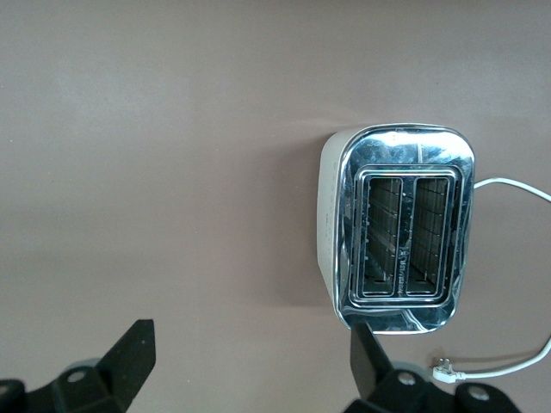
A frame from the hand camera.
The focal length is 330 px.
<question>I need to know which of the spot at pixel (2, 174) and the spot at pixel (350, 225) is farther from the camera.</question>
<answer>Depth comparison of the spot at pixel (2, 174) and the spot at pixel (350, 225): the farther is the spot at pixel (2, 174).</answer>
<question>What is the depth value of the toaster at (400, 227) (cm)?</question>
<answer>The toaster at (400, 227) is at a depth of 38.0 cm.</answer>
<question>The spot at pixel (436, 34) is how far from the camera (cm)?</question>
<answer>The image puts the spot at pixel (436, 34) at a depth of 50.2 cm.</answer>
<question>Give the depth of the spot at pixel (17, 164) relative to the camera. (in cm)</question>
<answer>The depth of the spot at pixel (17, 164) is 53.2 cm.</answer>
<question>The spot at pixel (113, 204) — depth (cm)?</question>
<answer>Relative to the camera, the spot at pixel (113, 204) sits at a depth of 54.8 cm.</answer>
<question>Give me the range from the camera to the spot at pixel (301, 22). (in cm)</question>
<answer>From the viewpoint of this photo, the spot at pixel (301, 22) is 49.7 cm away.</answer>
